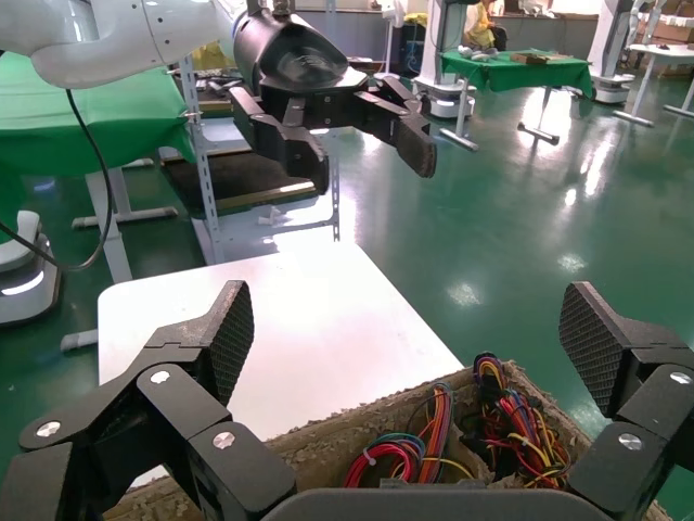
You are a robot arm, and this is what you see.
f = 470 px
Which object has the greater depth, the point at (526, 340) or the point at (512, 243)?
Answer: point at (512, 243)
Which object has the greater depth, the point at (452, 364) or the point at (489, 199)?
Answer: point at (489, 199)
Which object has the greater depth, the point at (428, 79) or the point at (413, 245)?
Answer: point at (428, 79)
is the point at (541, 344) closer than 1m to the camera
Reply YES or NO.
Answer: NO
So how far is the point at (489, 199) from the point at (512, 243)? Report lengths in meters. Number only.
Answer: 0.56
